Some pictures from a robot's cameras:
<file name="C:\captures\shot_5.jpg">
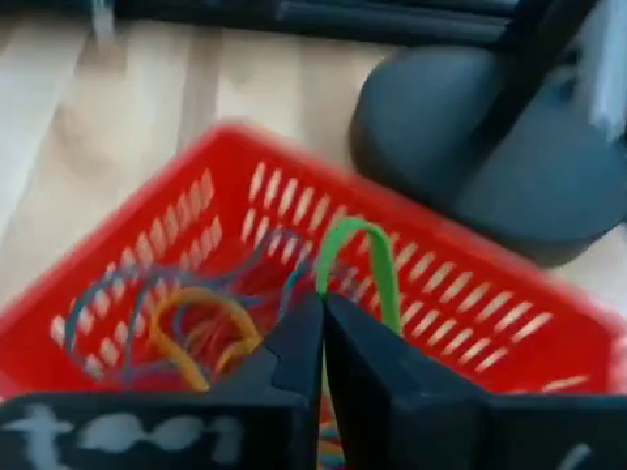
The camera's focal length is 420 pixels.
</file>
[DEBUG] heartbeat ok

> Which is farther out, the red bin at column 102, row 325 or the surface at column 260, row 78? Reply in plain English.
I'd go with the surface at column 260, row 78.
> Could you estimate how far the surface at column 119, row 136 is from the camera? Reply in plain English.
Estimated at 225 millimeters.
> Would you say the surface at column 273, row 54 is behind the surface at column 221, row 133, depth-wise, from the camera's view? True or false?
true
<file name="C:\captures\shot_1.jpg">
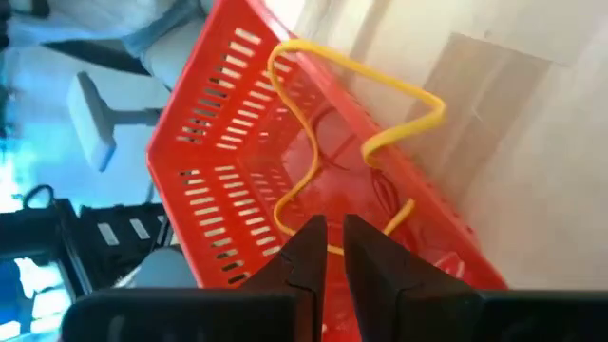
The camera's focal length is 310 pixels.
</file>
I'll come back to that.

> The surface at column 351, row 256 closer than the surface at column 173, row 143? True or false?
true
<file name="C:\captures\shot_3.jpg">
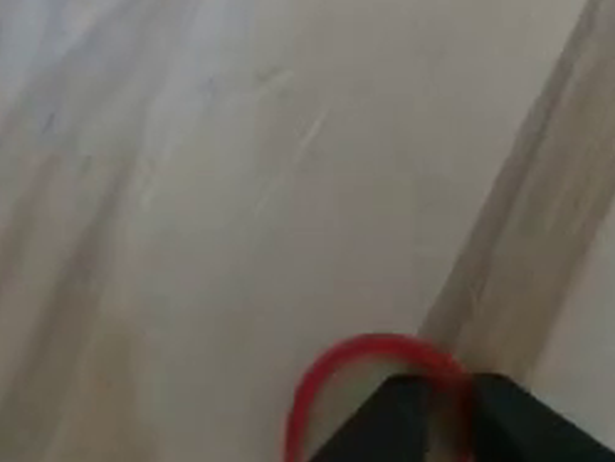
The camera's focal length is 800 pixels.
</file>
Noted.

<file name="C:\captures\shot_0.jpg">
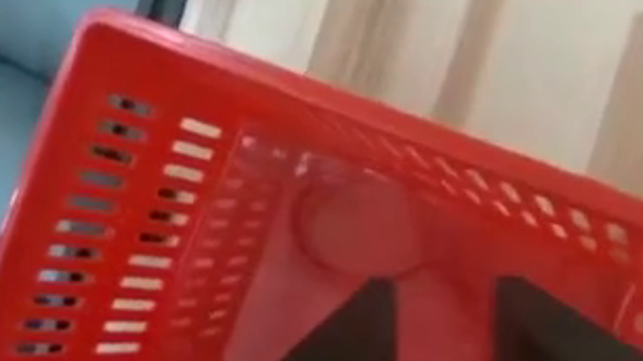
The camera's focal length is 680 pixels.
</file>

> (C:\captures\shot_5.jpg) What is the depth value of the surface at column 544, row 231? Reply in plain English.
It's about 198 millimeters away.
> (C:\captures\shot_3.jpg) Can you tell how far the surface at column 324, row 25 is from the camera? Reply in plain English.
85 millimeters or so.
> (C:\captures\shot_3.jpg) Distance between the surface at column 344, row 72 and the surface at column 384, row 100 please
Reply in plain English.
My estimate is 5 millimeters.
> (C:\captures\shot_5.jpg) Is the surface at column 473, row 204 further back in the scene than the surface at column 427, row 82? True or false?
false
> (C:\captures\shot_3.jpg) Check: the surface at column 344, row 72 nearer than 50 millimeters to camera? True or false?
false
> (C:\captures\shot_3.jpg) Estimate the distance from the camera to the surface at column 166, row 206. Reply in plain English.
Estimated at 86 millimeters.
